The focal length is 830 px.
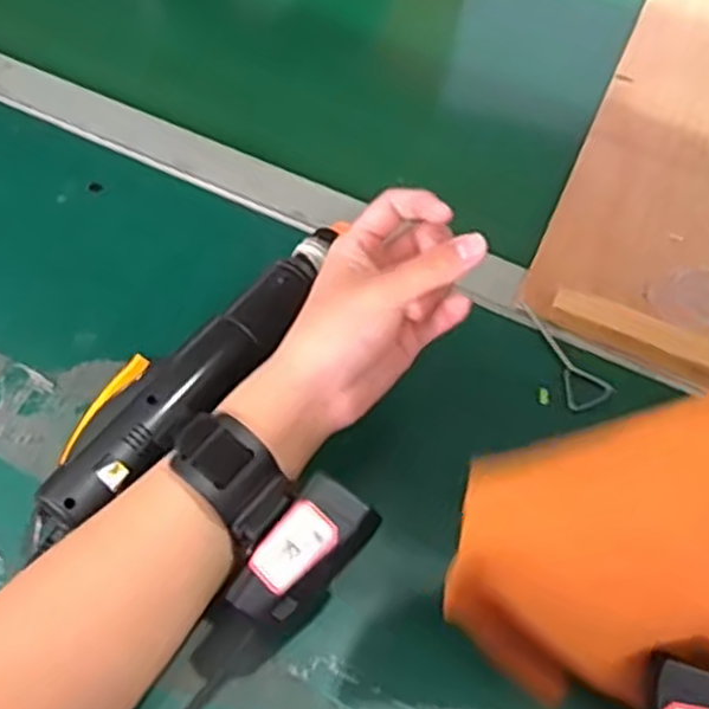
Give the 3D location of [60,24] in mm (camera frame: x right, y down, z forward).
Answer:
(-423, -476, 1160)

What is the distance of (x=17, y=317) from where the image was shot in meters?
0.484

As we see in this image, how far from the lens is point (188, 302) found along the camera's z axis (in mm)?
500

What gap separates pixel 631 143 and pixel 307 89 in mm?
756

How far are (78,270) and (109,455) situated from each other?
16.0cm

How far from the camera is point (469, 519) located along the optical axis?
32.2 centimetres

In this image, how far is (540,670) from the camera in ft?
1.281

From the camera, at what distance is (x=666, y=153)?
23.73 inches

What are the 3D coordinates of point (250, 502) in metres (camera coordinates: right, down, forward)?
(-0.047, 0.066, 0.370)

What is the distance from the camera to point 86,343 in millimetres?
477

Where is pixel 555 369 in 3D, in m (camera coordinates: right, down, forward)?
(0.116, 0.009, 0.497)

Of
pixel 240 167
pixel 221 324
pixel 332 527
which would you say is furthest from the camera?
pixel 240 167

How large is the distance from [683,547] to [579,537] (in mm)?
40

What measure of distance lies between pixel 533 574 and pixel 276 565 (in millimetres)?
106

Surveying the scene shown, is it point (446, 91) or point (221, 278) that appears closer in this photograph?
point (221, 278)

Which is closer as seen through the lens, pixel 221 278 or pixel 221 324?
pixel 221 324

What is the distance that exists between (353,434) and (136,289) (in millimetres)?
161

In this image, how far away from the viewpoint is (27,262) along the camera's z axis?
19.97 inches

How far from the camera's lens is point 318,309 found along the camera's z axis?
0.401 meters

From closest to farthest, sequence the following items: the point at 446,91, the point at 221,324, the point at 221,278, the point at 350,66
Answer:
the point at 221,324, the point at 221,278, the point at 446,91, the point at 350,66

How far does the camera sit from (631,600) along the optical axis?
33.5 cm

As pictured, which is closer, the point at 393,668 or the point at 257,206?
the point at 393,668

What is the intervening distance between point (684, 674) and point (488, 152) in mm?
597
